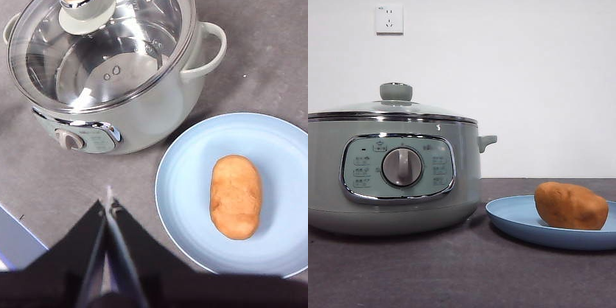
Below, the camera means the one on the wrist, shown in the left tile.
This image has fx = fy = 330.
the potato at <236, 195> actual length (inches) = 3.5
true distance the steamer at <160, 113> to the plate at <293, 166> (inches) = 6.6
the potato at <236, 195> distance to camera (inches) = 13.7
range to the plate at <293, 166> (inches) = 15.4
